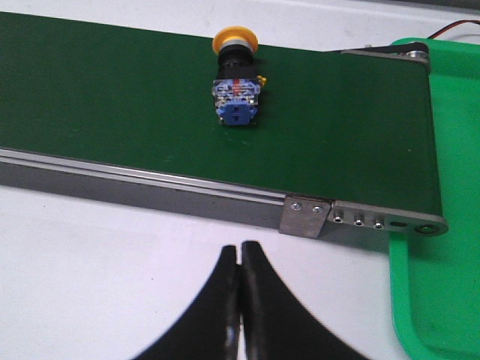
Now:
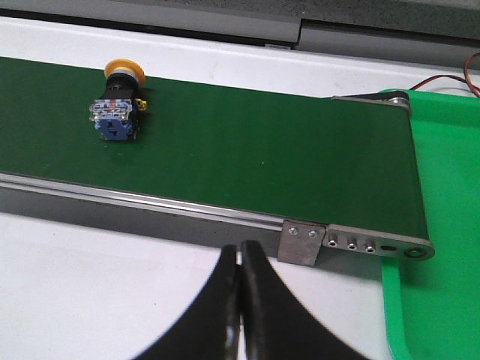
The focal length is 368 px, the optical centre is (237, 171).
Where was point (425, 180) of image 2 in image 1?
[441, 142]
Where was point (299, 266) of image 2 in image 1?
[302, 238]
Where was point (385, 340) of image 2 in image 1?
[389, 315]
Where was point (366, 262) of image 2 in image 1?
[372, 234]
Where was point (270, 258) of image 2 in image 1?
[271, 229]
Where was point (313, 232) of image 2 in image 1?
[317, 208]
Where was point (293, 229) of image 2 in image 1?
[296, 205]
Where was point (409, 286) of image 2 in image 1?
[417, 259]
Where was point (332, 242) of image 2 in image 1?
[338, 219]
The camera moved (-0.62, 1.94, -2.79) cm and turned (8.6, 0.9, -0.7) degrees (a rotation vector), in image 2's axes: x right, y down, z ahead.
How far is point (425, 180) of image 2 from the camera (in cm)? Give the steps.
Same point in image 1: (441, 142)
Lens distortion: small
Corrected for the turn = (441, 142) rotated by (-8.6, -0.9, 0.7) degrees = (433, 200)
Shift in y = 200 - 180 = 20 px
Pixels from centre = 200 - 171 = 29 px
Depth = (focal length * move down - pixels from centre * move ahead) / shift = (368 * 1.94 - 29 * (-2.79)) / 20 = (713.92 - (-80.91)) / 20 = 794.83 / 20 = 39.7 cm
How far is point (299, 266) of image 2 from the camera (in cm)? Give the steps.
Same point in image 1: (302, 238)
Lens distortion: small
Corrected for the turn = (302, 238) rotated by (-8.6, -0.9, 0.7) degrees = (297, 298)
Shift in y = 298 - 266 = 32 px
Pixels from centre = 298 - 171 = 127 px
Depth = (focal length * move down - pixels from centre * move ahead) / shift = (368 * 1.94 - 127 * (-2.79)) / 32 = (713.92 - (-354.33)) / 32 = 1068.25 / 32 = 33.4 cm
